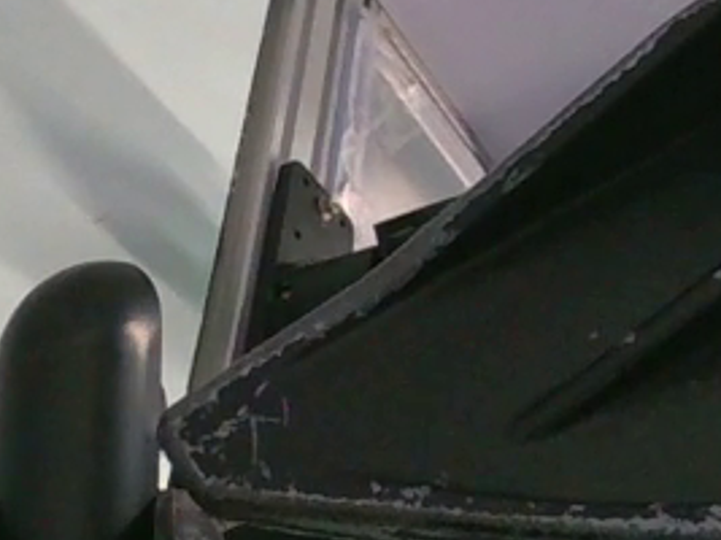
Q1. How far does the camera sit from pixel (x=379, y=309), in inches? Just the number.
A1. 5.0

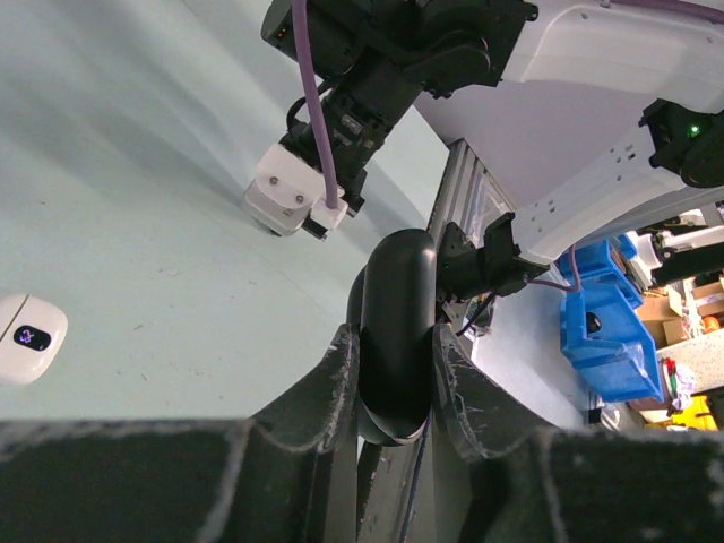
Q2. How far does the camera sit from pixel (x=234, y=143), in inches? Just the number.
A2. 19.7

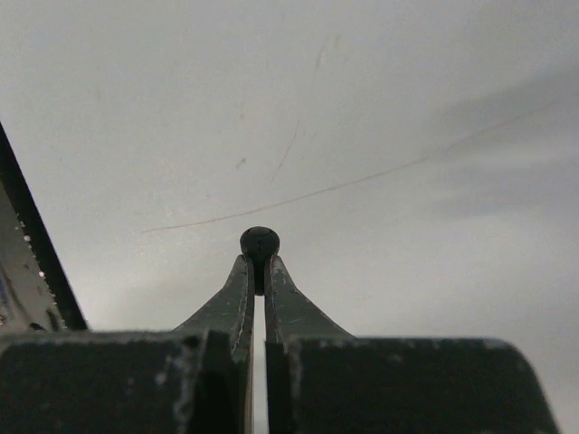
Q3. How far does the camera sit from pixel (x=516, y=138), in inches? Just the number.
A3. 7.3

